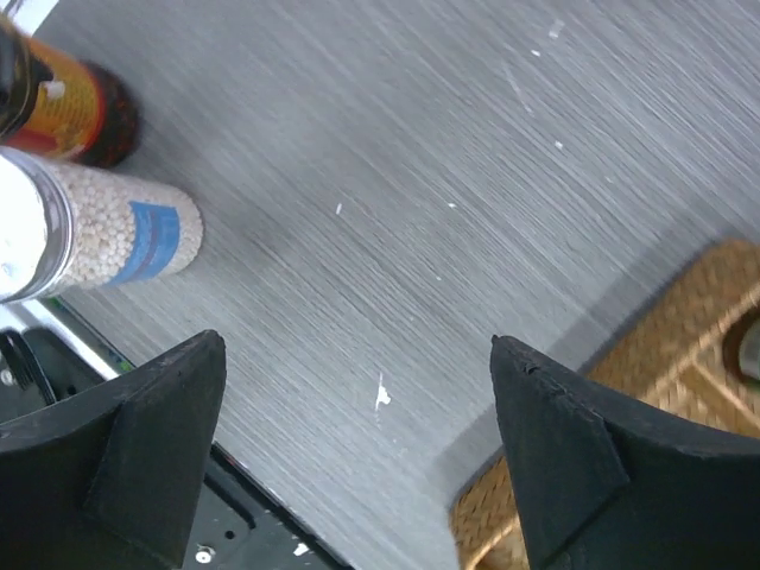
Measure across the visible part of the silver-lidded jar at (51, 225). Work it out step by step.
Physical size ~ 5.2 cm
Opposite edges: (51, 160), (51, 295)
Apparent size = 295 - 160 = 135 px
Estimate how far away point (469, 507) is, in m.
0.307
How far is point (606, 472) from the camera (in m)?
0.080
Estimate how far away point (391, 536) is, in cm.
33.6
